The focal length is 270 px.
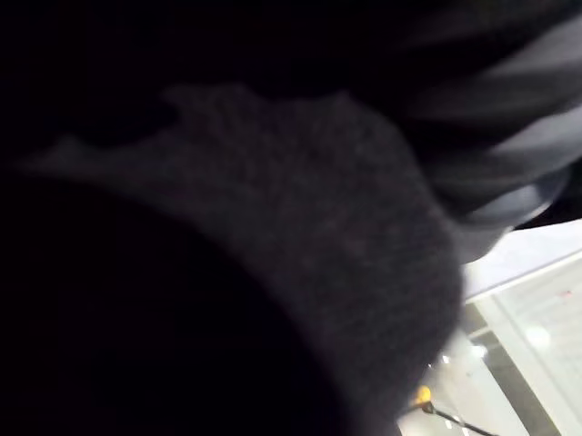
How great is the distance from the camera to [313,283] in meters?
0.07

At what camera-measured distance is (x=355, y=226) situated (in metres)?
0.08

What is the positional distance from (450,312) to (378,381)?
0.101ft

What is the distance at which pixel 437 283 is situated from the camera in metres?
0.06

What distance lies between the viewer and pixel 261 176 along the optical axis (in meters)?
0.07

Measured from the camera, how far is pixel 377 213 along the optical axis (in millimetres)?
78

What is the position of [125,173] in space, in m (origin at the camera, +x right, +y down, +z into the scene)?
(-0.041, -0.013, 0.066)

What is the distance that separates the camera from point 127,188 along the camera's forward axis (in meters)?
0.07

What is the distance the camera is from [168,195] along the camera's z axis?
68 millimetres

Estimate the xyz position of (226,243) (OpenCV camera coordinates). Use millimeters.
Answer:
(-18, 4, 69)

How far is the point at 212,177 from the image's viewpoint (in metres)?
0.07

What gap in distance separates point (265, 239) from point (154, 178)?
3.0 cm

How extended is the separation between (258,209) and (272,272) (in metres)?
0.02

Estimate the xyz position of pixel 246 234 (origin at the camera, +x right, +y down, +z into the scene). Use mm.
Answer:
(-13, 2, 69)

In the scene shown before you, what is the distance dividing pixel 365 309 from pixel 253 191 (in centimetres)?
4.4

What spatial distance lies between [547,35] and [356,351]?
0.275 feet

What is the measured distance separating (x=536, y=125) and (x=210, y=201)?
0.09 metres

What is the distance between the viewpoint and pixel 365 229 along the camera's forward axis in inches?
3.05
